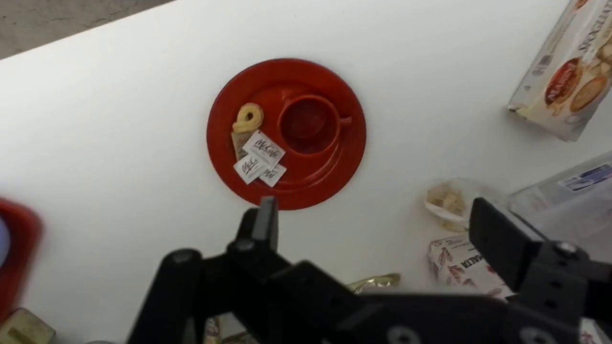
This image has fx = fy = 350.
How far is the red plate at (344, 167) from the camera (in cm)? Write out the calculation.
True size ≈ 26.0 cm
Edge pixels: (208, 118), (364, 149)
Size in pixels = √((364 - 208)² + (149 - 118)²) = 159 px
Distance from the camera = focal length · true size / size in pixels = 350 · 26.0 / 159 = 57.2 cm
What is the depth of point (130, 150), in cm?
57.6
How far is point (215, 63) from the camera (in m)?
0.538
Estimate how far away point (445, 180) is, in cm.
64.9
